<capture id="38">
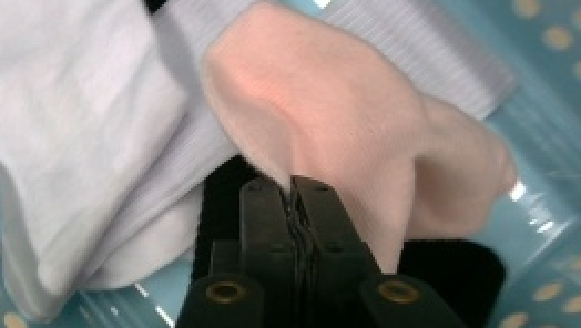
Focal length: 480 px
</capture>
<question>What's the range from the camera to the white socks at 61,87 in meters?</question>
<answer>~0.162m</answer>
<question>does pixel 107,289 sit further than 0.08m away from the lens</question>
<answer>yes</answer>
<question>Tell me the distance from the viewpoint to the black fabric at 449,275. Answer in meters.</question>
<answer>~0.163m</answer>
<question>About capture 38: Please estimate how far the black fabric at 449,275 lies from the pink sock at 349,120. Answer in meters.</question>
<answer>~0.074m</answer>
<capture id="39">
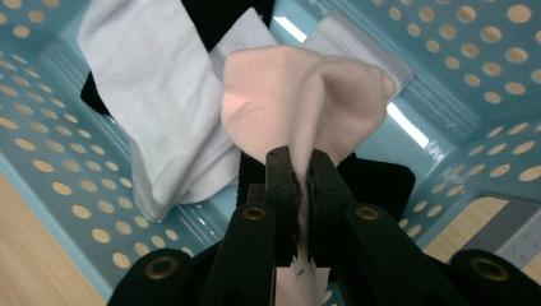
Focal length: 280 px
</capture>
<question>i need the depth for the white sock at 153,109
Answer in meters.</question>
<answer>~0.178m</answer>
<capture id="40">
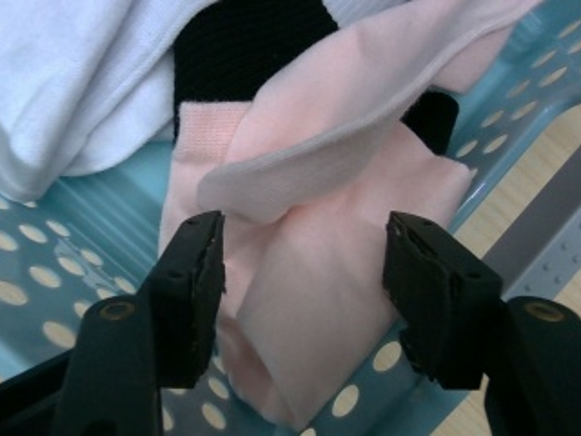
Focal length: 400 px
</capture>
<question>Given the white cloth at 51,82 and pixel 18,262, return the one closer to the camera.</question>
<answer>pixel 18,262</answer>
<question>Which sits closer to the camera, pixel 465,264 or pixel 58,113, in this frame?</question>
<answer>pixel 465,264</answer>
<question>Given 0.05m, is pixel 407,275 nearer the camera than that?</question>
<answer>no</answer>
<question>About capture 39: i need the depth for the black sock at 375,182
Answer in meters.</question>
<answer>~0.161m</answer>
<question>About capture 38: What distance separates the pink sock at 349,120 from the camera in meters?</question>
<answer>~0.121m</answer>
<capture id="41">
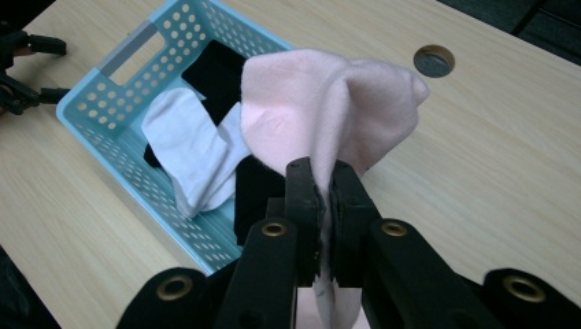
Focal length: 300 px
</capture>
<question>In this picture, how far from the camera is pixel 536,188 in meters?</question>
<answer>~0.308m</answer>
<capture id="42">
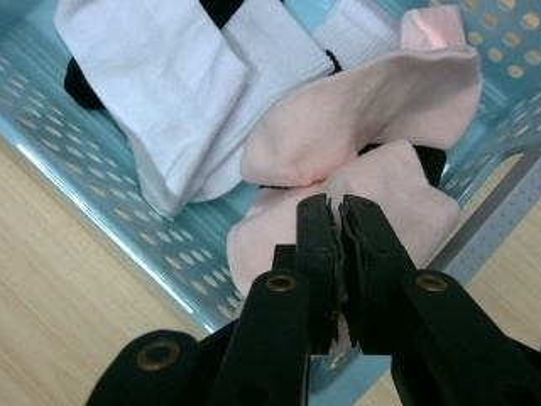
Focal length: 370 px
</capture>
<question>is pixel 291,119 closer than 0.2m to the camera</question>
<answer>yes</answer>
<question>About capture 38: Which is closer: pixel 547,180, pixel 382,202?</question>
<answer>pixel 382,202</answer>
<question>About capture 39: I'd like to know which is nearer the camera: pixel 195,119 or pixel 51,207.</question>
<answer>pixel 51,207</answer>
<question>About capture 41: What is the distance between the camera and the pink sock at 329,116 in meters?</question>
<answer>~0.098m</answer>
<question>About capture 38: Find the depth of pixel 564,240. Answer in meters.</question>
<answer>~0.183m</answer>
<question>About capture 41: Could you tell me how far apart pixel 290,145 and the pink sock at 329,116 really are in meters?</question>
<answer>~0.037m</answer>
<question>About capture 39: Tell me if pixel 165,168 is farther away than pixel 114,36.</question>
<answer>no</answer>
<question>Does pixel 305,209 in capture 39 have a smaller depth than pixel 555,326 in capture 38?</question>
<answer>yes</answer>
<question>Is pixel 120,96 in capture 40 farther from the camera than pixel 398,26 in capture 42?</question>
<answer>no</answer>
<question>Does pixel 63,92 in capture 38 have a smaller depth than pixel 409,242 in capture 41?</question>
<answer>no</answer>
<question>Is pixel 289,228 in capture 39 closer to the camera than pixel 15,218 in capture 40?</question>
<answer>yes</answer>
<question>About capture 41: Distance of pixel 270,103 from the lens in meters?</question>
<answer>~0.145m</answer>
